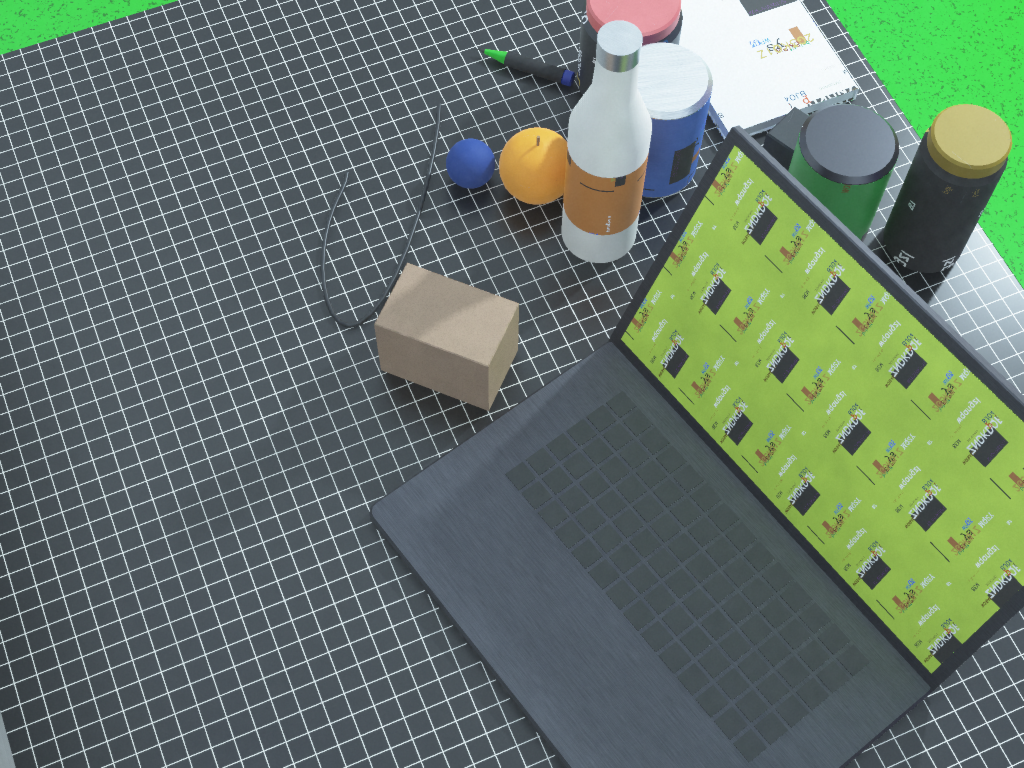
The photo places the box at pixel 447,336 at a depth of 104.2 cm.
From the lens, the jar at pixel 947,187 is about 105.1 cm away.
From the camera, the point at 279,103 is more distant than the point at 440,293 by 16.8 cm.
